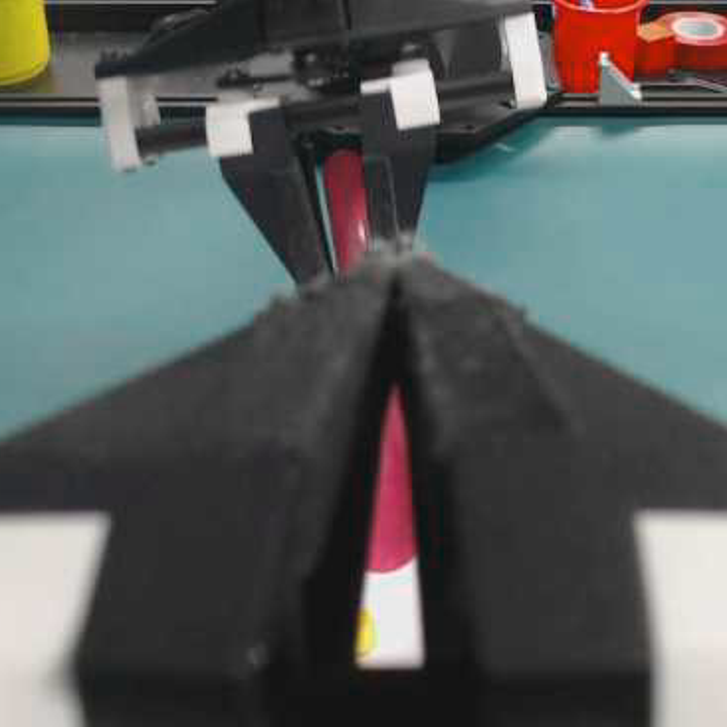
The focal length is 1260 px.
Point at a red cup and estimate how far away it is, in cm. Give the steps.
Location: (599, 26)
Edges: (554, 26), (637, 42)
Apparent size = √((637 - 554)² + (42 - 26)²) = 85 px
Physical size ≈ 5.6 cm
Distance = focal length × physical size / apparent size = 1260 × 5.6 / 85 = 83.0 cm
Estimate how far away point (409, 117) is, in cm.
38.6
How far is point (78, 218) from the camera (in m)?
0.702
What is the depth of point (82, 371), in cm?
59.1
